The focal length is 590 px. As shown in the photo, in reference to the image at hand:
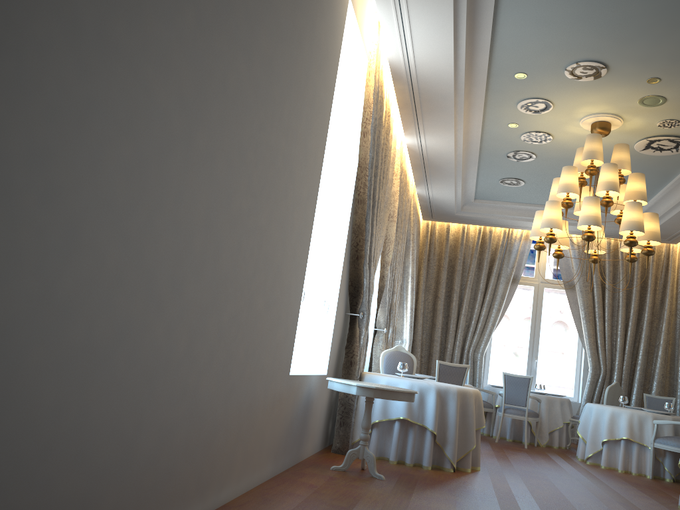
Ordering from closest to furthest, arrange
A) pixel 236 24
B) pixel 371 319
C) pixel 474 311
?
pixel 236 24 → pixel 371 319 → pixel 474 311

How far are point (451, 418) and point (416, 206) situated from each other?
571 centimetres

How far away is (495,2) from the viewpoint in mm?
5369

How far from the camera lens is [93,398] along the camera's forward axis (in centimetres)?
212

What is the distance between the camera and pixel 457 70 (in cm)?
626

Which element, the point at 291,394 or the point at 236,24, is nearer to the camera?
the point at 236,24

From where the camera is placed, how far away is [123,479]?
94.0 inches

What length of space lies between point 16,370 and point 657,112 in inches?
288

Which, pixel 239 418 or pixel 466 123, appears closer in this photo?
pixel 239 418

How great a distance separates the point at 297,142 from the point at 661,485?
6303 mm

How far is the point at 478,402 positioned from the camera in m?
6.37

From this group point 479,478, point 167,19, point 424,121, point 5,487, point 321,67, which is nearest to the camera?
point 5,487

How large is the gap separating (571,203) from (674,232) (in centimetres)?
504

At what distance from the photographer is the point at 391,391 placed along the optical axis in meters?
4.96

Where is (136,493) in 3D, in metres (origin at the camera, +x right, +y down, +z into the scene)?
(-0.86, 1.01, 2.50)

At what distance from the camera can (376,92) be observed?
6.30 metres

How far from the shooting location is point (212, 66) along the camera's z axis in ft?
9.02

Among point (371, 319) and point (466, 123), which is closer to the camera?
point (466, 123)

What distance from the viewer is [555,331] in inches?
713

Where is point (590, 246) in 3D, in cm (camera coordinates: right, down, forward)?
(323, -11, 759)

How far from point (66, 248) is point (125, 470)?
3.36 feet

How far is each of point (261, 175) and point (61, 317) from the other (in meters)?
1.82

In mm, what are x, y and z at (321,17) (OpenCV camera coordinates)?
(-136, -1772, 4396)
